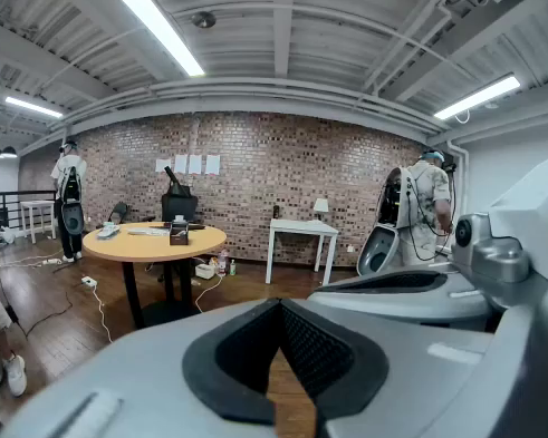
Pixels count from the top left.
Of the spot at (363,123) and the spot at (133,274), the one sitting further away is the spot at (363,123).
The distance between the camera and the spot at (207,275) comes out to 1.98 meters.
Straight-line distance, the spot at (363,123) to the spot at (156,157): 3.47 meters.
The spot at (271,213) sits 2.51 meters from the camera.
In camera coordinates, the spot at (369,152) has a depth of 2.39 meters.
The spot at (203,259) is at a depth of 2.60 meters.
